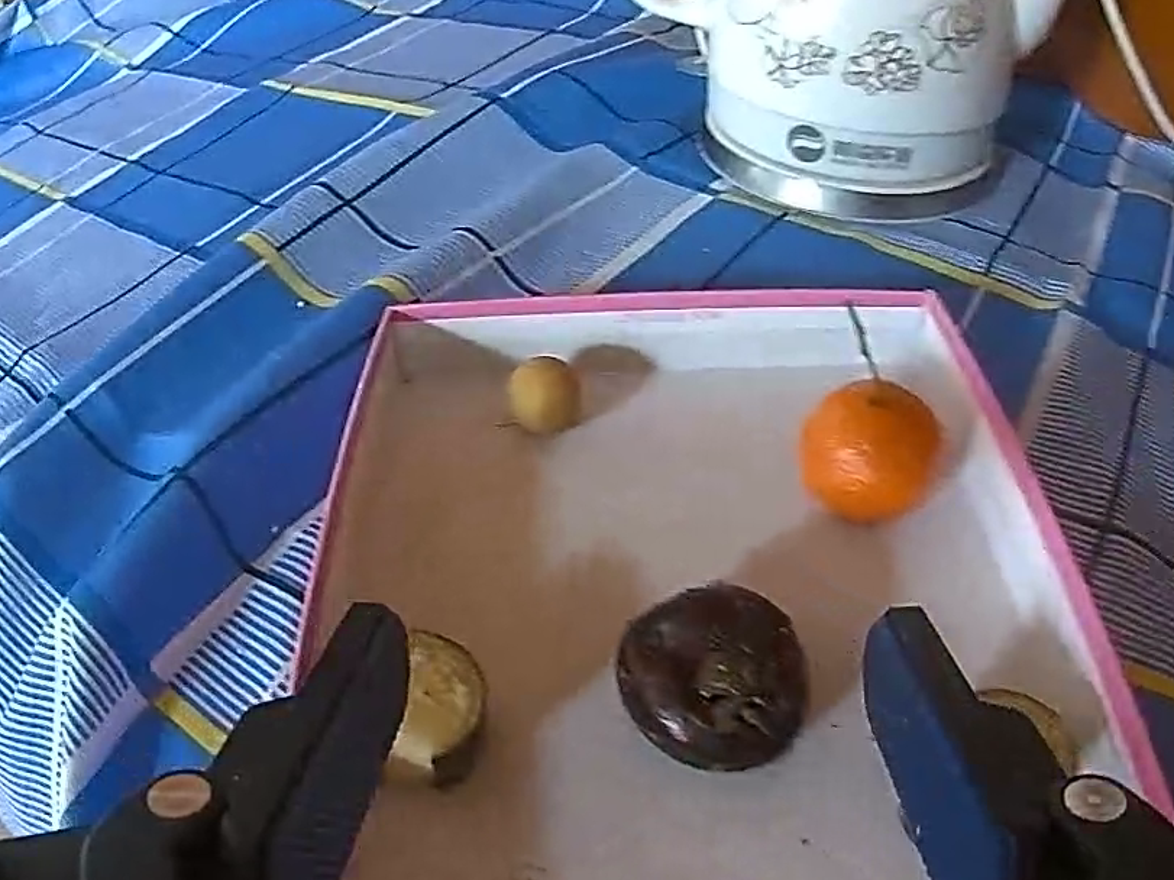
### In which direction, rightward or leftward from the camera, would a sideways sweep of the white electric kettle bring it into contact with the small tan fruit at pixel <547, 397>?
leftward

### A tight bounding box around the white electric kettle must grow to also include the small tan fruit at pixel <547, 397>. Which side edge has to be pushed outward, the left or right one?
left

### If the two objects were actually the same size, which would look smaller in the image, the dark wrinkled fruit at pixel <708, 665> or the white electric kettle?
the white electric kettle

